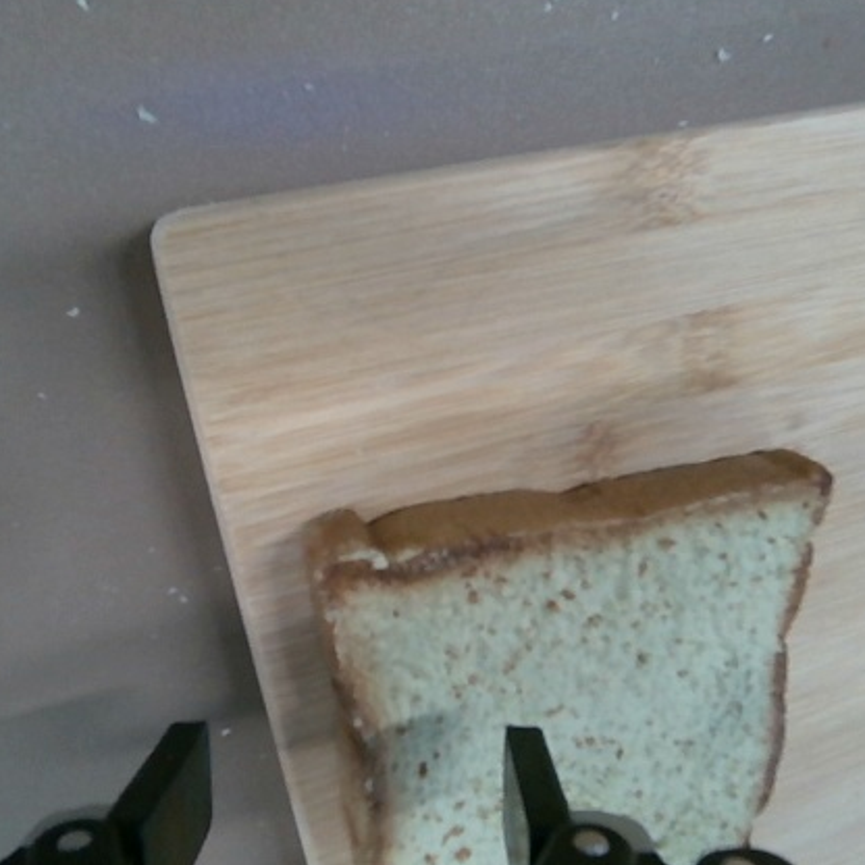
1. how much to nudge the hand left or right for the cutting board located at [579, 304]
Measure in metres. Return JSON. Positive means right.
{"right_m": 0.044}
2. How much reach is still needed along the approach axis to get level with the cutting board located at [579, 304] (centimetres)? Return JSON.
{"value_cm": 1.0}
